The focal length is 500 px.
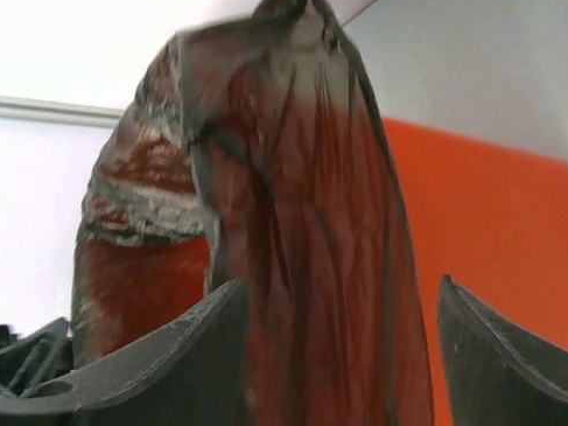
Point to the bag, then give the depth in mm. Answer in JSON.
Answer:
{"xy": [316, 207], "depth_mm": 211}

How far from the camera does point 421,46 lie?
0.625 m

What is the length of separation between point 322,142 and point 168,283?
27.8 centimetres

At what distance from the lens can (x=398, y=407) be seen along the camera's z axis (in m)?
0.193

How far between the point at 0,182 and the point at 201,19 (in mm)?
462

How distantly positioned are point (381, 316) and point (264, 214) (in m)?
0.064

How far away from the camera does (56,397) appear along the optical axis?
0.229 feet

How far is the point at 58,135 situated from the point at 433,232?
2.802ft

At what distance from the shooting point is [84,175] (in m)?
0.986

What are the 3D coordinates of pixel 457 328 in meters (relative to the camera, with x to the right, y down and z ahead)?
(0.041, 0.028, 0.115)

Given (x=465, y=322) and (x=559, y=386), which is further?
(x=465, y=322)

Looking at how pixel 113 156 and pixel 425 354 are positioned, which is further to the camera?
pixel 113 156

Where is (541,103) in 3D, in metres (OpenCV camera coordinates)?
(0.261, -0.111, 0.483)

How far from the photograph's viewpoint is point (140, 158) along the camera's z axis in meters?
0.357

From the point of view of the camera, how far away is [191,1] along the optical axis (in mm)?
692

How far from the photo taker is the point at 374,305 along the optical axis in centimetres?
20.2

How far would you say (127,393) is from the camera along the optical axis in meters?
0.071

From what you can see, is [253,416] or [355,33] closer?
[253,416]
